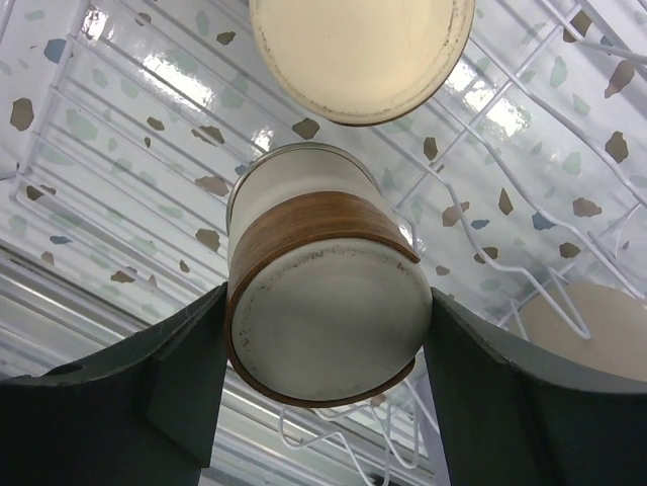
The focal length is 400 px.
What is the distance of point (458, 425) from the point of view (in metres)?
0.11

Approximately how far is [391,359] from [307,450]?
26.8cm

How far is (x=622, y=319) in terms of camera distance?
7.63 inches

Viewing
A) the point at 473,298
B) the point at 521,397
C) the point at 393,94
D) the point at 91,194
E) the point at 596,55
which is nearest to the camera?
the point at 521,397

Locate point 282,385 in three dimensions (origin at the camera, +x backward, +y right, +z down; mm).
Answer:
(-129, -16, 44)

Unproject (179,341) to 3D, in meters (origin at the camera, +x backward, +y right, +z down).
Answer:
(-0.094, -0.036, 0.022)

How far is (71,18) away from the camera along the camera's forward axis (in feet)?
0.68

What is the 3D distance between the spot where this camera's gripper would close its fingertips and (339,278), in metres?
0.04

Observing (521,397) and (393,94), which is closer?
(521,397)

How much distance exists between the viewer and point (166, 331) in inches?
3.91

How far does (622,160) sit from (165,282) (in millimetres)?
308

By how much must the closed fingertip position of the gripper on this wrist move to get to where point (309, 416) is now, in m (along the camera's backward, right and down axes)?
(-0.187, -0.017, 0.124)

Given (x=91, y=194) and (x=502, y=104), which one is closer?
(x=502, y=104)

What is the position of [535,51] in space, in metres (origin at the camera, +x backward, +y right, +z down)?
(-0.214, 0.111, -0.108)

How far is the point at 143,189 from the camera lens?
0.820 feet

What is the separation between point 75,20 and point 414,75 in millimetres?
197

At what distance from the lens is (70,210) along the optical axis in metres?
0.25

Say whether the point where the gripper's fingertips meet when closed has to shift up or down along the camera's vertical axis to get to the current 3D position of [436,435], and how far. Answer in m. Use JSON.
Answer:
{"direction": "down", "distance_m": 0.102}

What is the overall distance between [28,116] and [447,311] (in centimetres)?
25.9

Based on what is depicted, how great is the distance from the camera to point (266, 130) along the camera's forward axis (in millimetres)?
233

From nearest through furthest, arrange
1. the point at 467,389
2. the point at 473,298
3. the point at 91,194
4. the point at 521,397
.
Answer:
the point at 521,397, the point at 467,389, the point at 91,194, the point at 473,298

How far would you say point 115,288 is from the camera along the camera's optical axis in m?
0.28

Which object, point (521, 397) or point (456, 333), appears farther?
point (456, 333)

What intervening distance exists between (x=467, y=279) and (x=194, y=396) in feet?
0.71

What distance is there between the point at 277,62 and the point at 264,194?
0.153 feet

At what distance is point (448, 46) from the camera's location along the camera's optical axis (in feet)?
0.37

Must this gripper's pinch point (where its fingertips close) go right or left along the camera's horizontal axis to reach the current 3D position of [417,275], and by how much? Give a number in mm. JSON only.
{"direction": "right", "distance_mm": 27}
